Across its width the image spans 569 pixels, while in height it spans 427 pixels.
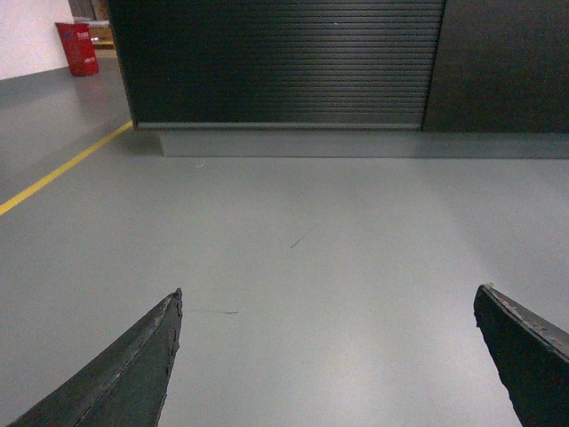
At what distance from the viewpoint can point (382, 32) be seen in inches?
55.33

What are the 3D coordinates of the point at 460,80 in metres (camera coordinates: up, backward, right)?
(0.578, -1.469, 0.688)

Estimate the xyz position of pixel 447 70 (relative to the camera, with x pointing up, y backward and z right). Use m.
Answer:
(0.612, -1.454, 0.631)

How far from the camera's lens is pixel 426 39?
1.410m

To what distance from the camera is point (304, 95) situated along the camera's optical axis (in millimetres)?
1541

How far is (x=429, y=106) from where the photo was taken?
152.8 cm

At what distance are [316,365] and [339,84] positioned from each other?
1.165 m

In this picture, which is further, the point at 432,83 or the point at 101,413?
the point at 432,83

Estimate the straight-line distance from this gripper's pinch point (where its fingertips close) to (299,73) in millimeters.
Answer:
1538

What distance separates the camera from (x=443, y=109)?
5.022ft

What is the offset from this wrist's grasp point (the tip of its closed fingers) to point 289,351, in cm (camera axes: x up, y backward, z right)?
(-26.9, -69.9, -1.5)

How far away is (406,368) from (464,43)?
127.3cm

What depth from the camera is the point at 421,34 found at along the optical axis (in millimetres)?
1402

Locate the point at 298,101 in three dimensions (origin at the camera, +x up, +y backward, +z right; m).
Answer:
(0.518, -1.556, 0.026)

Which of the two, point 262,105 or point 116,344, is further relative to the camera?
point 262,105

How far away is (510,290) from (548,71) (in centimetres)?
102.6

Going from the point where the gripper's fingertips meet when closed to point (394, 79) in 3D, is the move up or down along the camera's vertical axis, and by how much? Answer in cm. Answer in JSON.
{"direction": "up", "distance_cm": 61.3}

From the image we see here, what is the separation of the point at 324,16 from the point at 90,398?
5.145ft

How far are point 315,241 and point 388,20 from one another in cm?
92.2

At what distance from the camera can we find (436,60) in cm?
144.0

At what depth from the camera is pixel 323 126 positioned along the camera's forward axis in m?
1.603

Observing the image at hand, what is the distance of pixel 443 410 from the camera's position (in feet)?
2.234

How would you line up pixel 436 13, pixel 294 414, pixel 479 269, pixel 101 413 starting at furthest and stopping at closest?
pixel 436 13
pixel 479 269
pixel 294 414
pixel 101 413

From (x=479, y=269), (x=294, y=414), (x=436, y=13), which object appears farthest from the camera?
(x=436, y=13)

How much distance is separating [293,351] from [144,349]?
76.9 centimetres

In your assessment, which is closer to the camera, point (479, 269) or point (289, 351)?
point (289, 351)

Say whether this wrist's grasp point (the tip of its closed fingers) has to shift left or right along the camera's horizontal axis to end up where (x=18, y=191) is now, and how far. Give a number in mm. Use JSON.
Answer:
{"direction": "left", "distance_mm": 1146}
